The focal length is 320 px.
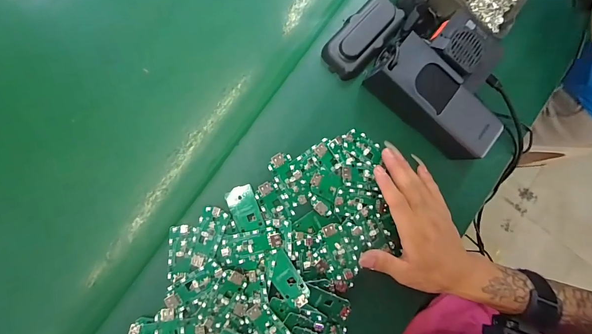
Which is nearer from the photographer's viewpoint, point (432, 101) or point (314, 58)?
point (432, 101)

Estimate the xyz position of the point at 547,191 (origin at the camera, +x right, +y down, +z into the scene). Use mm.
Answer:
(972, 94, 1226)

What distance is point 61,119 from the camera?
0.522 meters

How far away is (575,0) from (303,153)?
39.9 cm

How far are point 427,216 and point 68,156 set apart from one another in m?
0.593

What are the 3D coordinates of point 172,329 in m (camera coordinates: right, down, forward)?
(-0.130, 0.171, 0.334)

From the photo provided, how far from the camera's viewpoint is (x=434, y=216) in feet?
1.177

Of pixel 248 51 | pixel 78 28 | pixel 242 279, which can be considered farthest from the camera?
pixel 248 51

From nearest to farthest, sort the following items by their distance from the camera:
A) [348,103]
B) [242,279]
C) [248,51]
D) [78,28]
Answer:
[242,279] < [348,103] < [78,28] < [248,51]

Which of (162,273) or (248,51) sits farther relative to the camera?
(248,51)

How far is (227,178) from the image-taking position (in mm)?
360

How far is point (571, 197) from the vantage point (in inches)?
48.22

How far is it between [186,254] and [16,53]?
1.272 ft

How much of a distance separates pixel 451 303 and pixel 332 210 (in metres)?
0.297

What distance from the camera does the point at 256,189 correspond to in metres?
0.361

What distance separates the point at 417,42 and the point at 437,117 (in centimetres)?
8.3

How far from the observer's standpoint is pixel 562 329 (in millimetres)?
343

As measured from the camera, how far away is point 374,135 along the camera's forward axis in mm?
387

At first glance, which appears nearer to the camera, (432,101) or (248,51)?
(432,101)

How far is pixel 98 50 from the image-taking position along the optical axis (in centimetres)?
56.4

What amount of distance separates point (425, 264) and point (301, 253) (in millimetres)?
134

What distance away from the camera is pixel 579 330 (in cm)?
33.7

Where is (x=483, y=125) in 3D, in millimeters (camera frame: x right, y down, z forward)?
(211, -47, 357)
